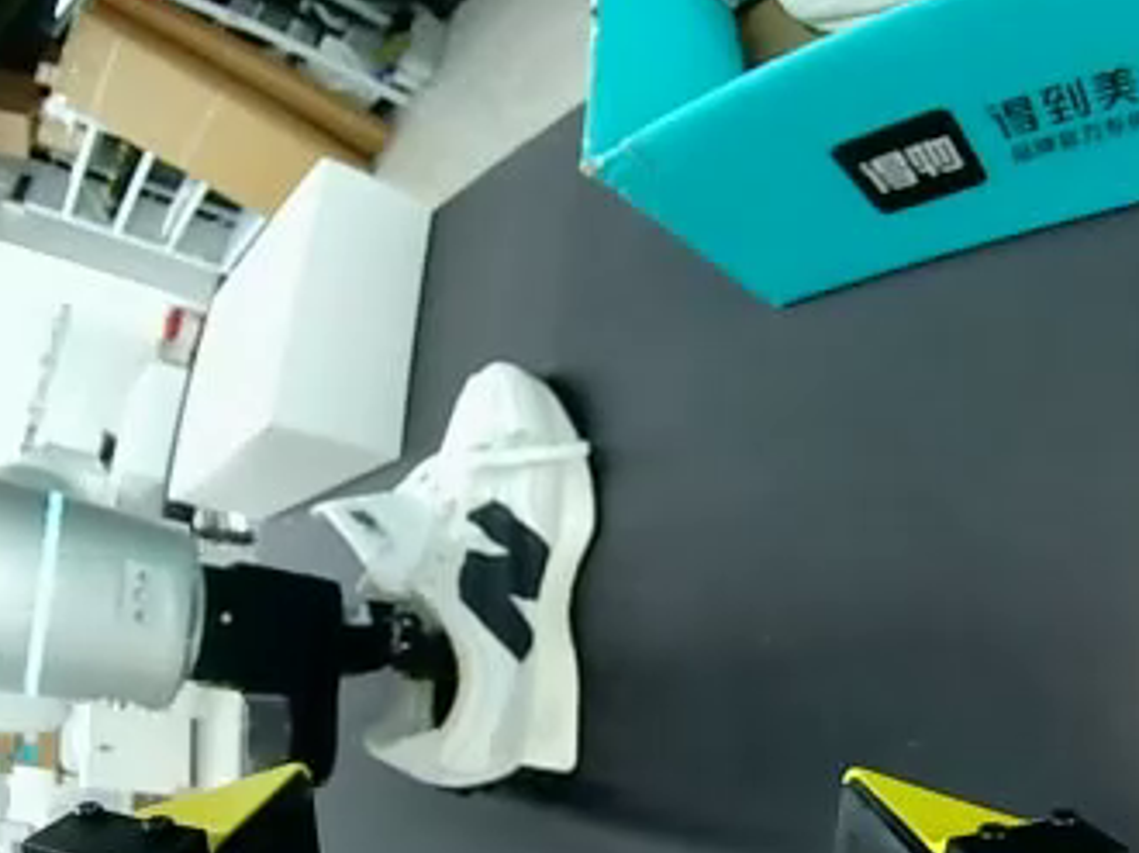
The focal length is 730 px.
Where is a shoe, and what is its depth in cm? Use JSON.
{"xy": [481, 540], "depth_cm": 44.2}
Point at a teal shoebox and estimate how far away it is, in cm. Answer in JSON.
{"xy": [1016, 122], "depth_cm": 22.4}
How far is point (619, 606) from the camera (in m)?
0.45
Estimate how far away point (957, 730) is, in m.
0.28
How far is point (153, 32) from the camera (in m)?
2.32
